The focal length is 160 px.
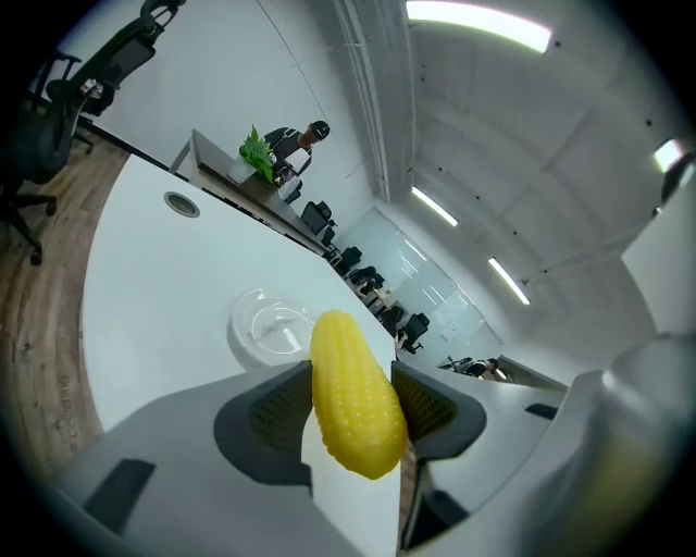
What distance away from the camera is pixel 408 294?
387.1cm

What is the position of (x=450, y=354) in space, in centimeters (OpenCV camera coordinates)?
(234.6, 174.6, 331.4)

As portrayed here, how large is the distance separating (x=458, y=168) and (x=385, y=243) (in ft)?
8.091

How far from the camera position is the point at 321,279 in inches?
22.56

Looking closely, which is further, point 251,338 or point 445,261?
point 445,261

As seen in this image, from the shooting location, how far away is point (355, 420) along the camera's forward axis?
0.235 feet

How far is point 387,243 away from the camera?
4270mm

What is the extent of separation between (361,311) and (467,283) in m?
3.899

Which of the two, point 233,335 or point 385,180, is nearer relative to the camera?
point 233,335

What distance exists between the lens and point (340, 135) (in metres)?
2.463

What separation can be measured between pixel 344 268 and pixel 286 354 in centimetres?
383.2

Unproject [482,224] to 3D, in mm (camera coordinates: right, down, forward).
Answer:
(2887, -1210, 2941)

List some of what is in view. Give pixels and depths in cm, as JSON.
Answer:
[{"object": "plate", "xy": [244, 319], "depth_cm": 15.2}, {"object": "corn cob", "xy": [355, 394], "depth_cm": 8.3}]

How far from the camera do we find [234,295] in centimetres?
17.5

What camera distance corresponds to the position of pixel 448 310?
3.533 metres

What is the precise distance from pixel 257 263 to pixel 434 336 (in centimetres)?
411.1

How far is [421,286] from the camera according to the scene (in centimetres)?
381.9

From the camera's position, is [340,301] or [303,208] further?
[303,208]
